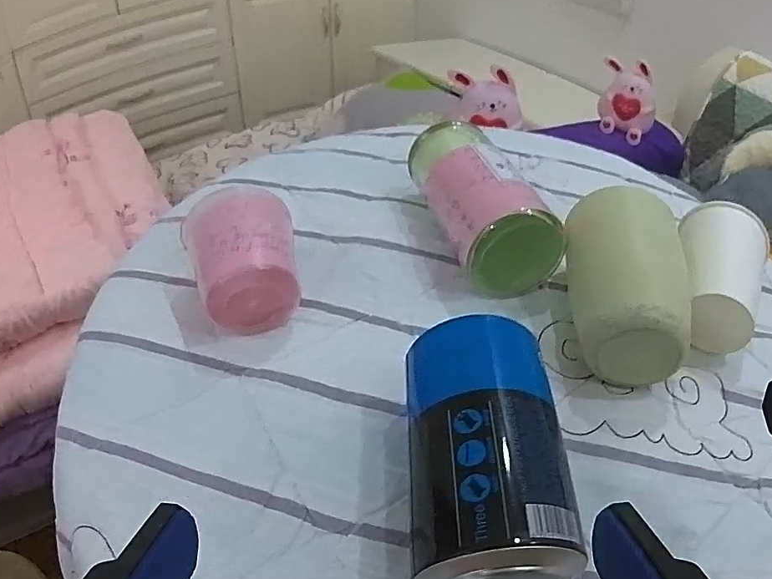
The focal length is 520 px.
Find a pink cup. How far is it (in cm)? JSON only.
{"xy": [237, 231], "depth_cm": 27.0}
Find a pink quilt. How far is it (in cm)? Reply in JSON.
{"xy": [1, 295], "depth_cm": 57.8}
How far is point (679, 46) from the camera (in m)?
0.970
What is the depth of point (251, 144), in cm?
138.7
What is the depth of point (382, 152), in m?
0.442
